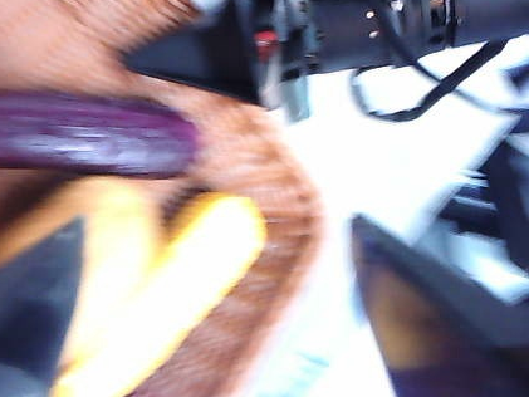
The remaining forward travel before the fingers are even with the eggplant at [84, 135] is 142 millimeters.
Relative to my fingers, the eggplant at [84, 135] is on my left.
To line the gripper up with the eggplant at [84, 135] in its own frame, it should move 65 millimeters left and 33 millimeters down.
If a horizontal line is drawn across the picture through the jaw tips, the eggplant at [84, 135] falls above it.
